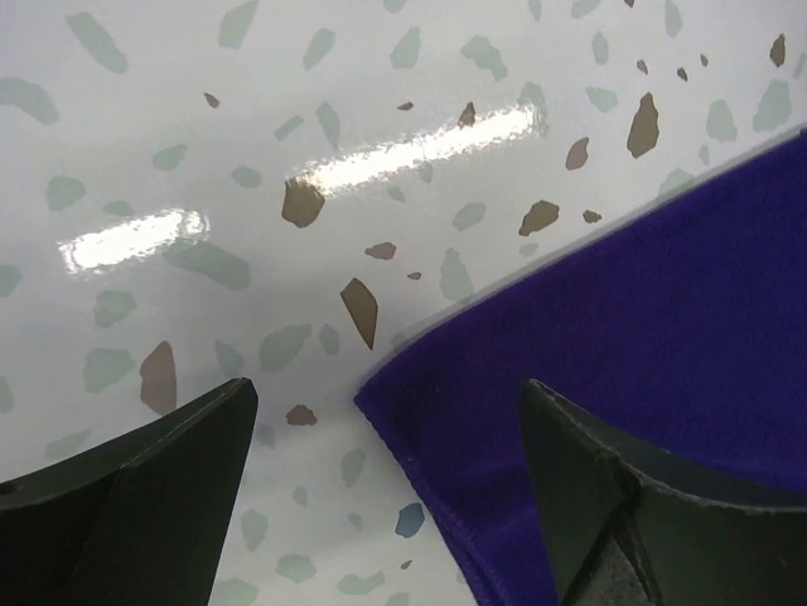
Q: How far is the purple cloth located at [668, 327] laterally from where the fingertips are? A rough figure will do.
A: 5 in right.
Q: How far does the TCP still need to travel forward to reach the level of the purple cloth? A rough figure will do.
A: 2 in.
